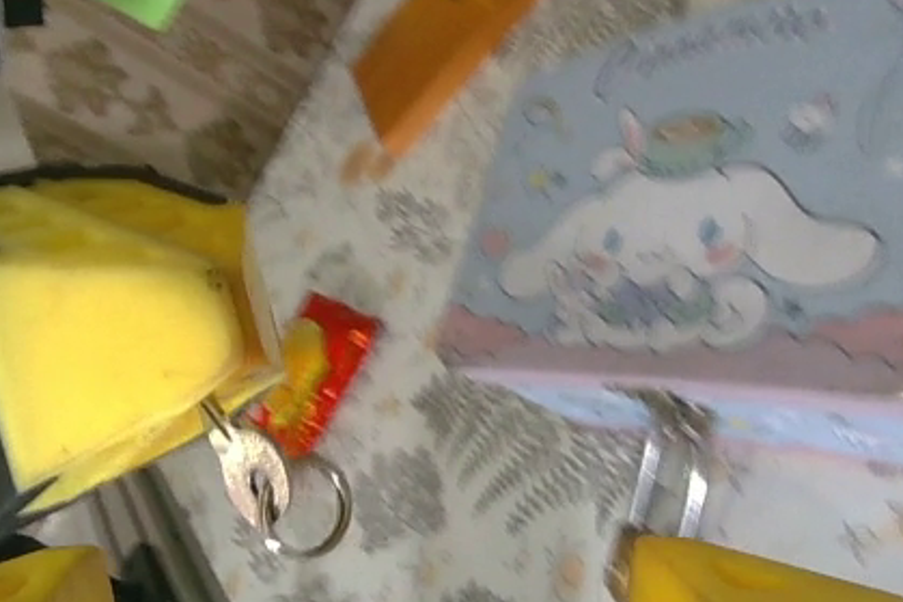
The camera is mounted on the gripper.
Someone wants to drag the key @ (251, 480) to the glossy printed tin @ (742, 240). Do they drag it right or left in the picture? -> Right.
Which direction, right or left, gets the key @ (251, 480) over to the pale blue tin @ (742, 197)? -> Right.
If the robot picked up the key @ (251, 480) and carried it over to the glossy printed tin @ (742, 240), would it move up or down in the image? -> Up.
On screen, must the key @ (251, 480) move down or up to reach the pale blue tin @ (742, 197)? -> Up.
